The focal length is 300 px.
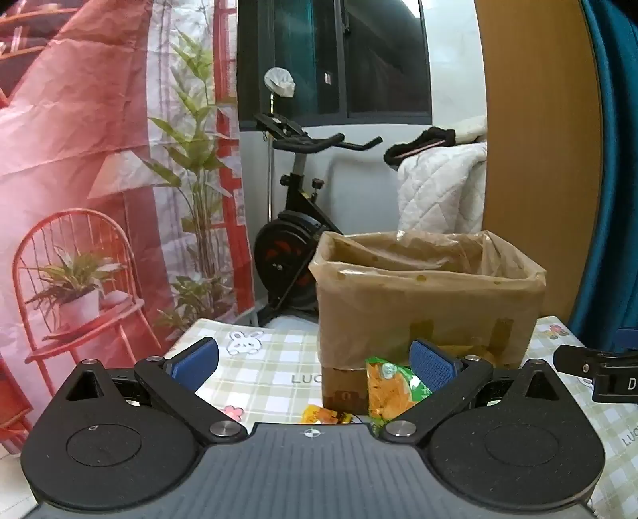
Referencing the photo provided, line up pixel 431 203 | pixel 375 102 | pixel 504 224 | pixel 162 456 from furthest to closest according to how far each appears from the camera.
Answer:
pixel 375 102 > pixel 431 203 > pixel 504 224 > pixel 162 456

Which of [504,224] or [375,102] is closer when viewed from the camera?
[504,224]

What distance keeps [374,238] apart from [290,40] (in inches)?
72.29

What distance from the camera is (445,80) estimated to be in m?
1.03

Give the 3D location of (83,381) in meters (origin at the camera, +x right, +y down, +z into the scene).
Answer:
(-0.075, 0.036, 0.072)

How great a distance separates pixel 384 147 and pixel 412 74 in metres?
0.46

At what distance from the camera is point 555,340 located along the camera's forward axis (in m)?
0.50

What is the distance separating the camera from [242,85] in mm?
1552

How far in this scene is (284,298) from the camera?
1565 mm

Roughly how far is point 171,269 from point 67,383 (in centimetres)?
97.3

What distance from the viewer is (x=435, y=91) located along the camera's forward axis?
1091 millimetres

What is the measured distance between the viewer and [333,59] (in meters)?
1.45

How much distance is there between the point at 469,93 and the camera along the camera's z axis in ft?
3.24

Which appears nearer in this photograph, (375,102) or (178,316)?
(178,316)

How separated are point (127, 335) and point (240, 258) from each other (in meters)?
0.56

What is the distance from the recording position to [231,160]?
107.0 centimetres

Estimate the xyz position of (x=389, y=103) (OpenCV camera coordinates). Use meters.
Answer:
(0.408, -0.890, 1.368)

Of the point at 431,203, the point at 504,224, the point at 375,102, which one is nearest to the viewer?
the point at 504,224

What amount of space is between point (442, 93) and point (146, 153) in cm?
121.9

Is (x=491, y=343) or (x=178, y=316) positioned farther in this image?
(x=178, y=316)

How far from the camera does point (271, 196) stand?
5.675 feet

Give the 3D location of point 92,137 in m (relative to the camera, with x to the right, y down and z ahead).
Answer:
(-0.617, -0.374, 0.602)

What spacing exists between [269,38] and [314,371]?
2047 millimetres
